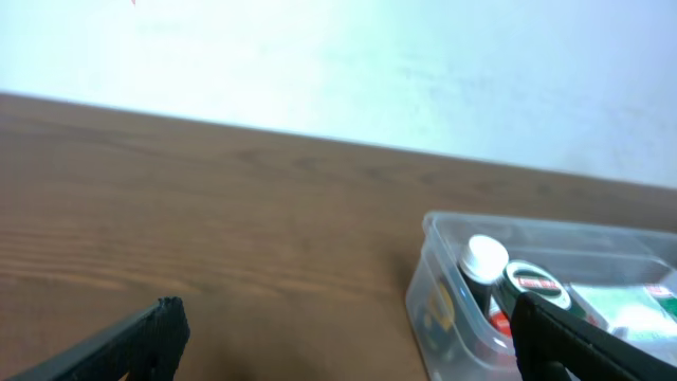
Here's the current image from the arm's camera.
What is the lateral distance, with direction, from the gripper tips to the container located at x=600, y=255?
From here, 278 mm to the right.
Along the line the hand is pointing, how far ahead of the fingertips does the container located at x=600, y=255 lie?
That'd be 227 mm.
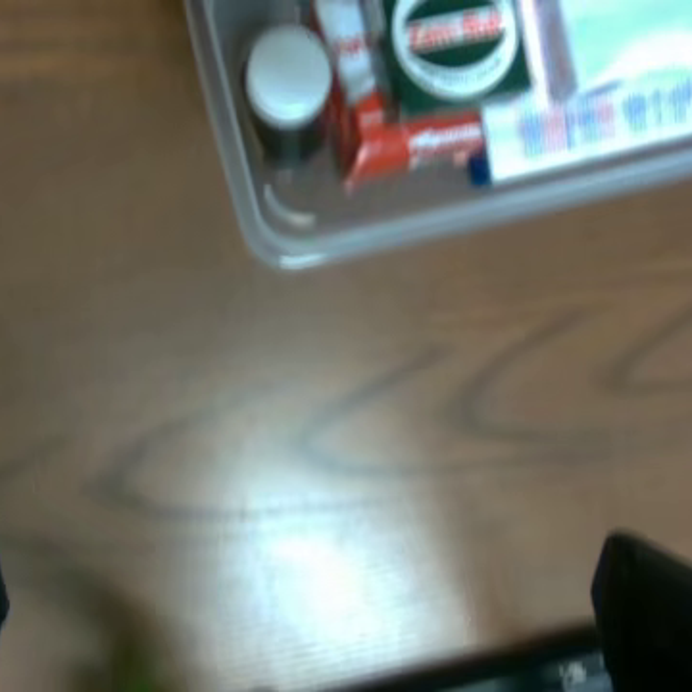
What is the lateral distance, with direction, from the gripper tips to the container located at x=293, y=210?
From here, 6 mm to the right.
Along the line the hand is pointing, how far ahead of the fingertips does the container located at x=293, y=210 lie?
That'd be 264 mm.
